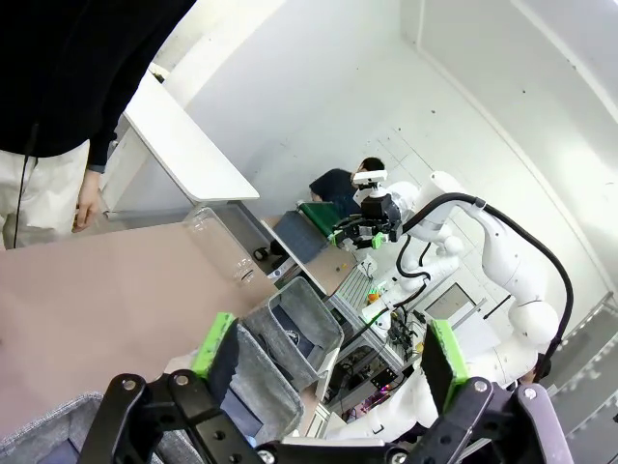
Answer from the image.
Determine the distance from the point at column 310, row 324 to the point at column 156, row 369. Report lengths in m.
0.582 meters
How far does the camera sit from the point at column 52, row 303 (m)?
0.483 meters
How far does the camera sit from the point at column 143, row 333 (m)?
0.619 meters
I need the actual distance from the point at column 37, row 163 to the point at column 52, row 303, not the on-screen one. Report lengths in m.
0.273 meters
